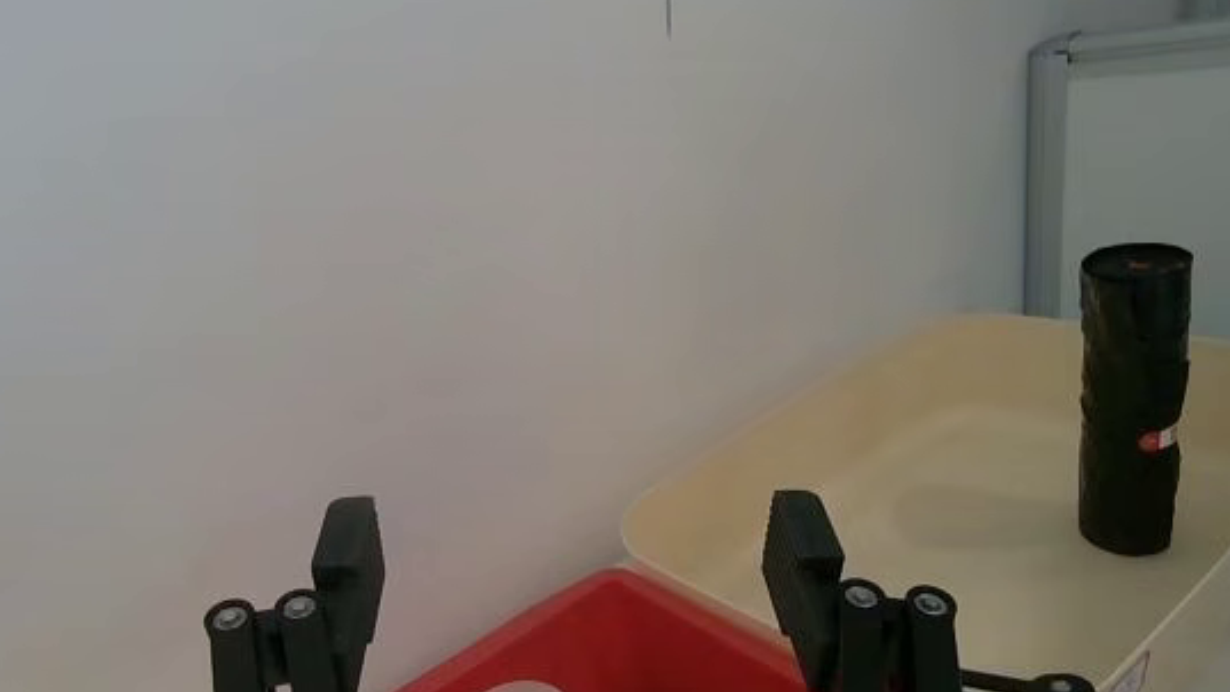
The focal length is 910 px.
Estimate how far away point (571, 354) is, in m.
0.510
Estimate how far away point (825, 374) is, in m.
0.658
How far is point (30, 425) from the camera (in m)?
0.362
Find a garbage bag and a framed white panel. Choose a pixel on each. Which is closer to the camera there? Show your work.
Garbage bag: pixel (1137, 402), depth: about 42.9 cm
Framed white panel: pixel (1169, 147), depth: about 68.9 cm
Comparison: 42.9 < 68.9
Closer to the camera: garbage bag
